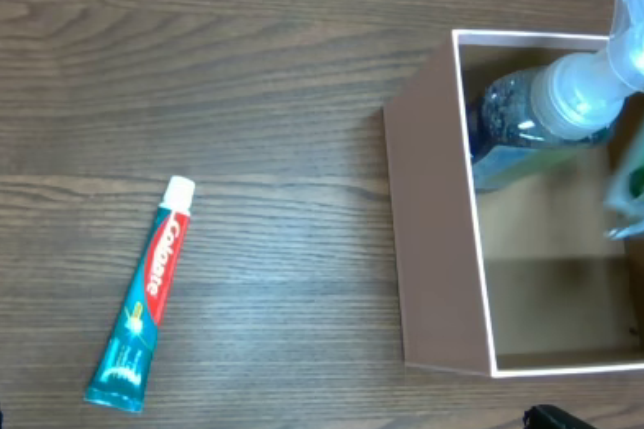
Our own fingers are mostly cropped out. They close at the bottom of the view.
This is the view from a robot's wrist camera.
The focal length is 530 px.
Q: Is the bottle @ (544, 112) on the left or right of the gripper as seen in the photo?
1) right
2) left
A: 1)
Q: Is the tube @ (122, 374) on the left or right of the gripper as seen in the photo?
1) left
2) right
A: 1)
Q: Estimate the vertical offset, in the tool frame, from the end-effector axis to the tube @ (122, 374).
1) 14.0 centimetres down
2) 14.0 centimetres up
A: 1)
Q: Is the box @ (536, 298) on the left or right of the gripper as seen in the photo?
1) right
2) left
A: 1)
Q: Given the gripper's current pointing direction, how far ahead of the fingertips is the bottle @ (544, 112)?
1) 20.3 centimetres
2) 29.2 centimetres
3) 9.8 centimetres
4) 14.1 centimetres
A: 1)
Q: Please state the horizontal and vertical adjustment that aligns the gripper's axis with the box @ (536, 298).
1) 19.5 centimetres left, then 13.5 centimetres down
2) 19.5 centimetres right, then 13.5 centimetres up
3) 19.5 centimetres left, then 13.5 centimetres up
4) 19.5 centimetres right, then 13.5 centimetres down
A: 4)
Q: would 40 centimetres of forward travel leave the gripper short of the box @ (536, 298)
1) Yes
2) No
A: 2)
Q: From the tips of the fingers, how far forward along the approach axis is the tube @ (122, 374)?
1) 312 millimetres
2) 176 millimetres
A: 2)
